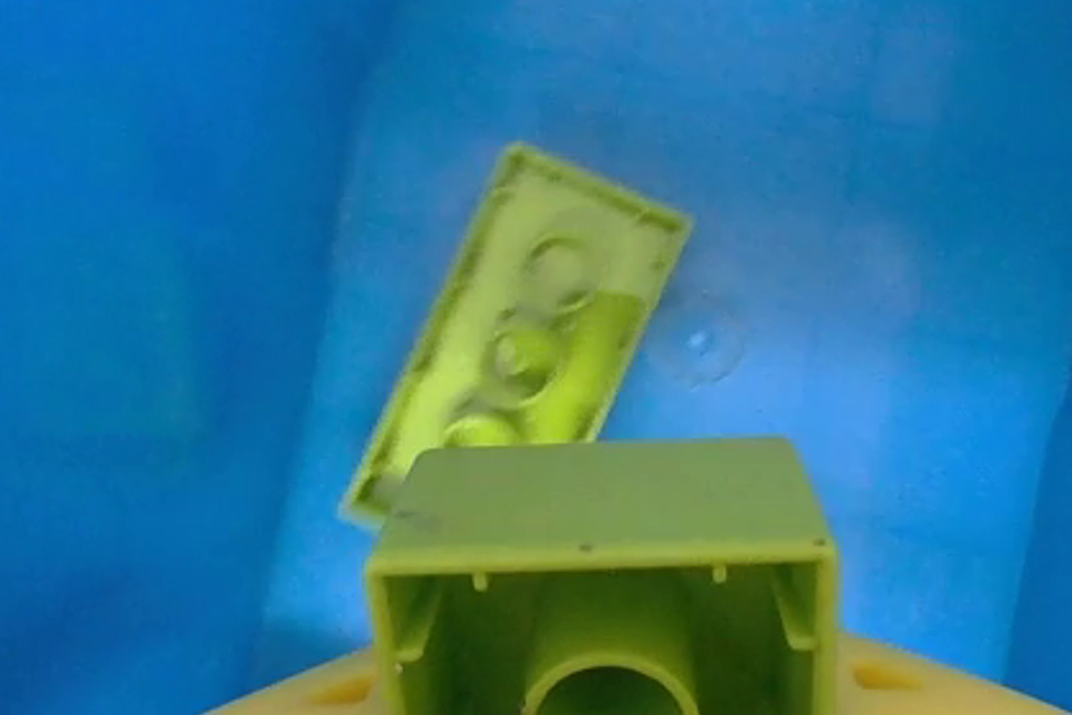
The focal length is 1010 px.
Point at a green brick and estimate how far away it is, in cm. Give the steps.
Position in the image: (606, 616)
Edges: (383, 681), (829, 681)
Span in the image = 829 − 383 = 446 px
Actual span ≈ 3.0 cm
Depth = focal length × actual span ÷ span in the image = 1010 × 3.0 ÷ 446 = 6.8 cm
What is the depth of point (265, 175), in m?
0.131
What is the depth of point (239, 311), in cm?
13.2
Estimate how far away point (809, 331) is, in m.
0.170
